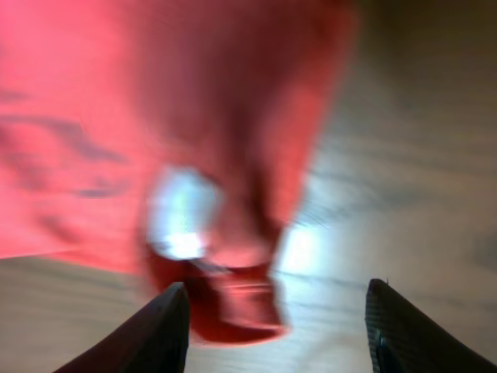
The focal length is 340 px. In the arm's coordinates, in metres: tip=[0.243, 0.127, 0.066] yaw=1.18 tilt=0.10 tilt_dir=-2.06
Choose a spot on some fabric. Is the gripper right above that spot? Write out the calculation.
Fabric: at (107, 89)
Where the gripper would land: (291, 188)
Offset right in the picture ≈ -0.089 m
Offset up in the picture ≈ 0.048 m
Picture right, in the arm's axes = (cos(yaw), sin(yaw)) = (cos(1.18), sin(1.18)) = (0.381, 0.925)
Picture up, in the arm's axes = (-sin(yaw), cos(yaw)) = (-0.925, 0.381)
Move = offset right · picture right + offset up · picture up = -0.089 · (0.381, 0.925) + 0.048 · (-0.925, 0.381) = (-0.078, -0.064) m
New position = tip + move = (0.243, 0.127) + (-0.078, -0.064) = (0.165, 0.063) m
Length of the move = √((-0.078)² + (-0.064)²) = 0.101 m
Lined up (within 0.02 m)? 0.101 ≥ 0.02, so no
